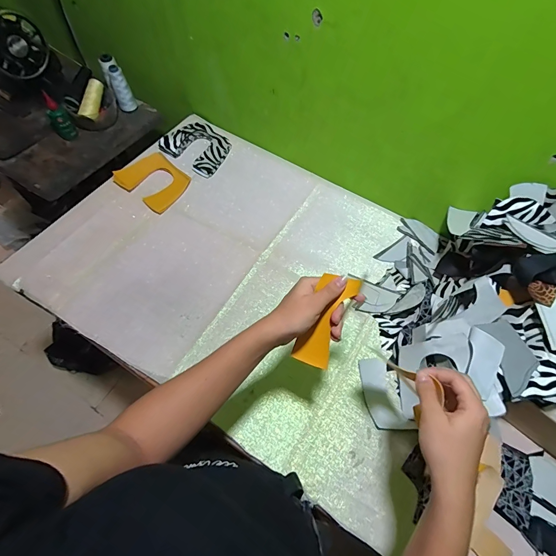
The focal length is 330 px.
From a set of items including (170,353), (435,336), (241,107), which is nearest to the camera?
(435,336)

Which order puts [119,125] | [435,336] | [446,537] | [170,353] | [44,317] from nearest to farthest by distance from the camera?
1. [446,537]
2. [435,336]
3. [170,353]
4. [119,125]
5. [44,317]

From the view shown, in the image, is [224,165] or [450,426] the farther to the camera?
[224,165]

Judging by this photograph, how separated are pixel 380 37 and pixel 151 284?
0.613 metres

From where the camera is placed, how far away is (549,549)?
474mm

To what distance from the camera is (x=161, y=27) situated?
79.6 centimetres

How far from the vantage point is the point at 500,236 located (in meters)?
0.538

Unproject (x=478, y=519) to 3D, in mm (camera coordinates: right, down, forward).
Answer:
(302, 363, 490)

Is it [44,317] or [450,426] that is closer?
[450,426]

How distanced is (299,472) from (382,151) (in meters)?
0.645

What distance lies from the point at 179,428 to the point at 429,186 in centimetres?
66.1

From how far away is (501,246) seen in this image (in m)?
0.518

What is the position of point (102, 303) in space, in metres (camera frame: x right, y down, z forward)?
(-0.346, 0.049, 0.678)

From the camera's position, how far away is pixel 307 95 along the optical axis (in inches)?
27.17

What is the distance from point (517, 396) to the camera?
18.45 inches

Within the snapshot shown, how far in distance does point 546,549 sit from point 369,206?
0.681 meters

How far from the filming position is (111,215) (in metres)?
0.770

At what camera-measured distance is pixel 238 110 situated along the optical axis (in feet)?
2.805

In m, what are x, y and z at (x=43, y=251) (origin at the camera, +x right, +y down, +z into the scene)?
(-0.490, -0.057, 0.722)

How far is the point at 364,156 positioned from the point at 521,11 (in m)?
0.357

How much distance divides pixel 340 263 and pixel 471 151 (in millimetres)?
330

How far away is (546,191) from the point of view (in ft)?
1.760

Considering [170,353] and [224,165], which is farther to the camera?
[224,165]
